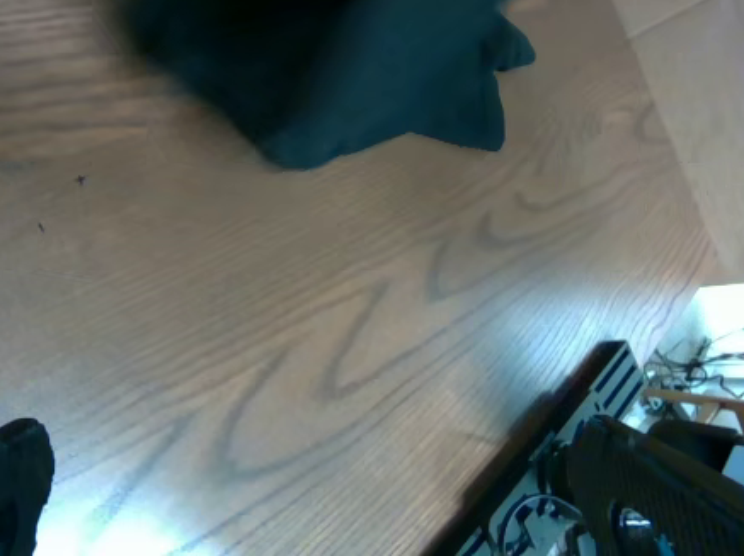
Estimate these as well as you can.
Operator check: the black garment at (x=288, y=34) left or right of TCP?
Left.
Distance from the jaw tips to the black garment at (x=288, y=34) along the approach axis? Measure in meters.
0.412 meters.
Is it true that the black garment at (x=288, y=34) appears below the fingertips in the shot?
No.
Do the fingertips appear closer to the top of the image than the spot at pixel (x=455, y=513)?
Yes.
